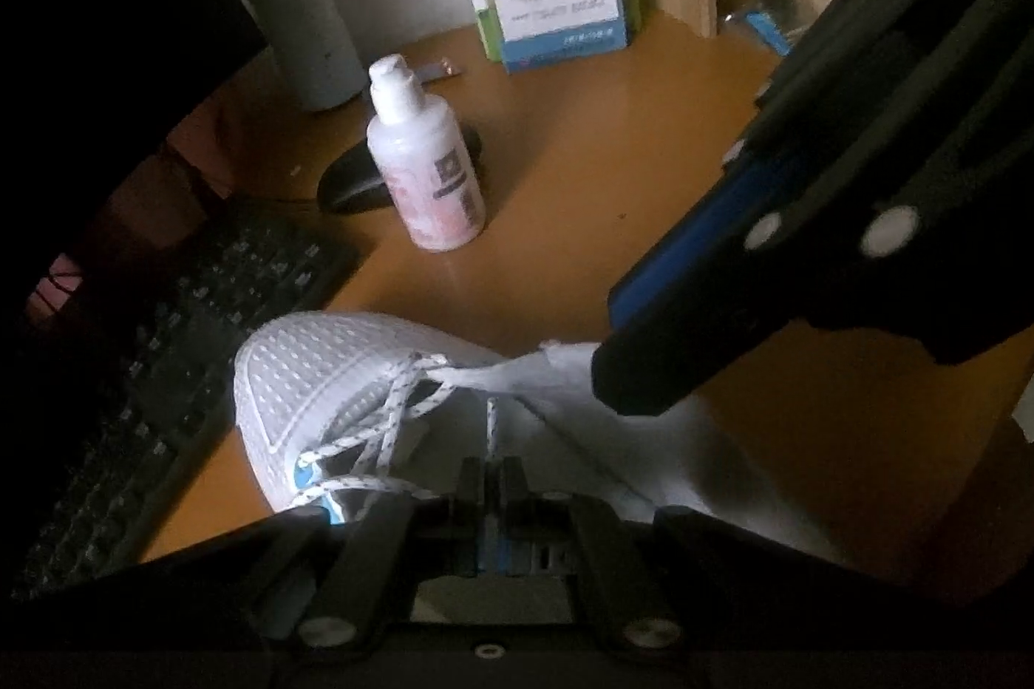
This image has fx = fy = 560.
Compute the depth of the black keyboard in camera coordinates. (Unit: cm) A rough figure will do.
30 cm

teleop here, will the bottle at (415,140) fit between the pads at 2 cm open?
no

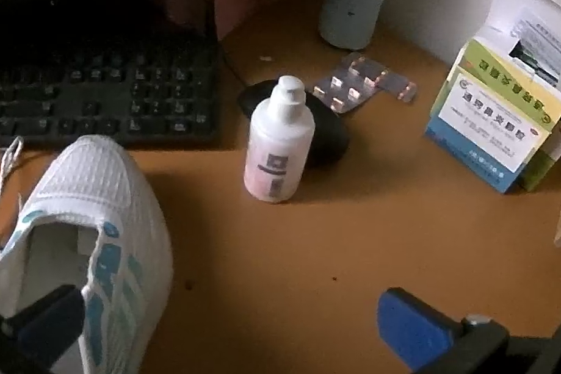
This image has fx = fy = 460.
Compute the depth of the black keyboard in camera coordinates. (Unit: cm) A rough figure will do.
40 cm

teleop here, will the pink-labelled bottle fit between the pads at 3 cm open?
no

